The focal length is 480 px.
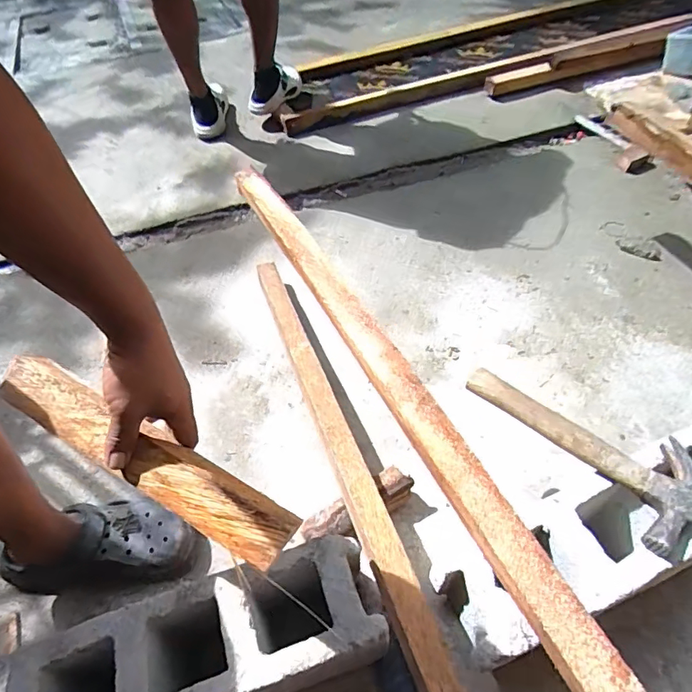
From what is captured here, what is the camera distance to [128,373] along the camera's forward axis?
15.09 inches

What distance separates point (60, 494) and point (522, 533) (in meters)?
0.729

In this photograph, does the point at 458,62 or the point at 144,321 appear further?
the point at 458,62

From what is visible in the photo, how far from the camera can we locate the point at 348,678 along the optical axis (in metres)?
0.590

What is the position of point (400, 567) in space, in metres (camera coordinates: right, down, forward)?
(0.067, 0.275, 0.580)

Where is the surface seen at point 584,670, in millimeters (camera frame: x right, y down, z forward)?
(208, 284, 410)

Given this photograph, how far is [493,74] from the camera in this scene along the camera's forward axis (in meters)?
1.645

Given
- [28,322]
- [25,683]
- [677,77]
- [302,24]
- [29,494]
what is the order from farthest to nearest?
[302,24]
[677,77]
[28,322]
[29,494]
[25,683]

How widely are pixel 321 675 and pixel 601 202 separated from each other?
1199 millimetres

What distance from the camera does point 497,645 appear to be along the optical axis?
465 mm

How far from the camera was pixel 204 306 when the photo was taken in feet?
3.418

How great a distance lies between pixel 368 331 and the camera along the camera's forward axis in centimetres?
68.2

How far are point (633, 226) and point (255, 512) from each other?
3.721ft

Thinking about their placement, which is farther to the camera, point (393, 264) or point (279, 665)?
point (393, 264)

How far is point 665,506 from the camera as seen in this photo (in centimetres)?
51.6

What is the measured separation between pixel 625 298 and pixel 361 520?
742 millimetres

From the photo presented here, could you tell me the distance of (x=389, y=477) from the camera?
0.713 meters

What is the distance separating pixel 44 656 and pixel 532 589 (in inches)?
19.61

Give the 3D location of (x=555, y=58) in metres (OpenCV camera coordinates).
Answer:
(0.669, -0.919, 1.603)

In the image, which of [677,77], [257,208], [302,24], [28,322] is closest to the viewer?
[257,208]

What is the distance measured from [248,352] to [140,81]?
5.109 ft

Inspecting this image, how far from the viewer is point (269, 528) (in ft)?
1.272
